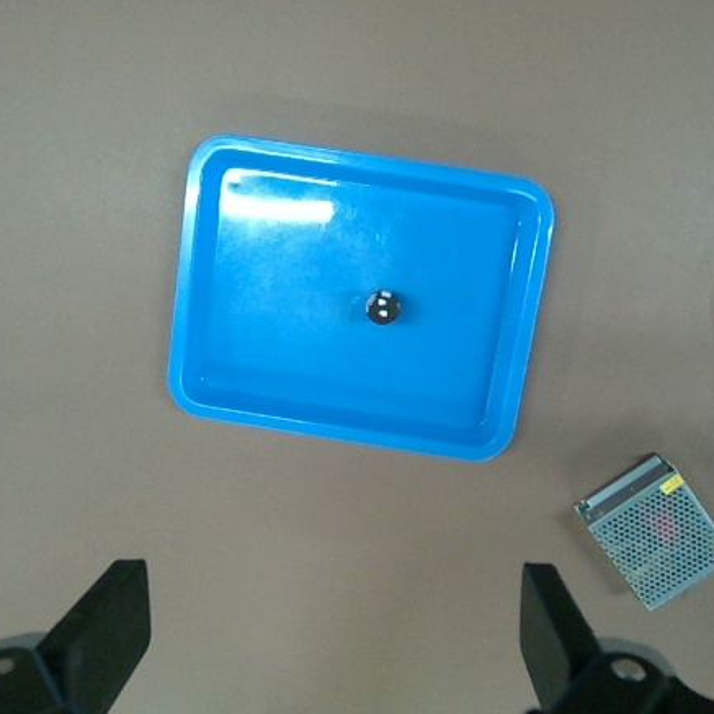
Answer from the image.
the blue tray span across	334 millimetres
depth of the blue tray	622 millimetres
